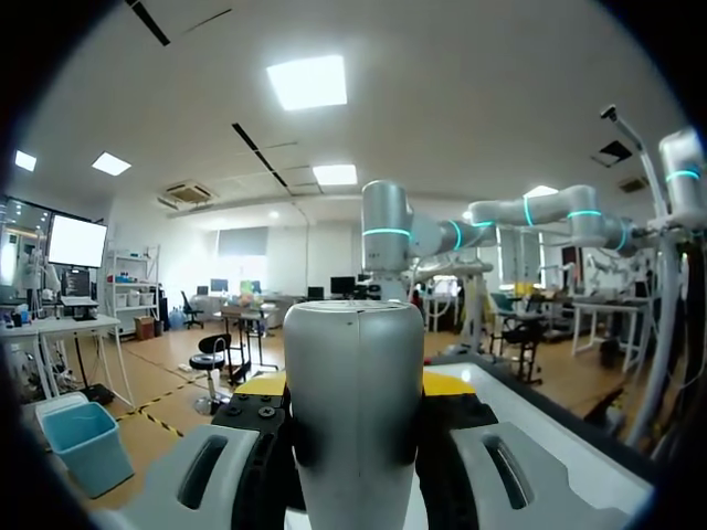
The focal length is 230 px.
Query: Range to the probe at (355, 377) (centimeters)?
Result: about 6.7 centimeters
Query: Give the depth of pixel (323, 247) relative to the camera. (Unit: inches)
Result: about 191.7 inches
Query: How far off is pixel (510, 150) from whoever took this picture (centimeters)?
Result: about 217.0 centimeters
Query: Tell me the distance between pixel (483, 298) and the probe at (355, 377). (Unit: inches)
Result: about 97.9 inches
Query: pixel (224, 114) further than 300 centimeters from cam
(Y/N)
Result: N
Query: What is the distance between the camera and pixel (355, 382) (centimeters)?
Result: about 6.7 centimeters
